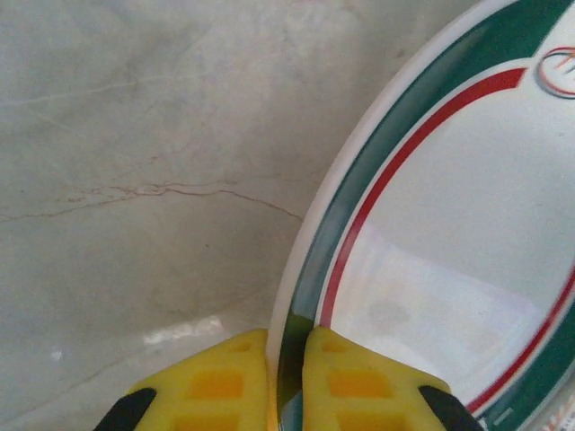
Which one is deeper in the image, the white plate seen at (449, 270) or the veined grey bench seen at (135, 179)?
the white plate
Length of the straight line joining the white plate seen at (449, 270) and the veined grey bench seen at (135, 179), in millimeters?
around 109 mm
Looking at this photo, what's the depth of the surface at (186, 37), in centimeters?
around 7.3 cm
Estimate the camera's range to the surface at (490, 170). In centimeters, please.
around 11.7 cm
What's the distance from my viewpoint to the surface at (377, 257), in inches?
around 4.4 in
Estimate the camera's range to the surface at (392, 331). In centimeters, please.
around 12.5 cm
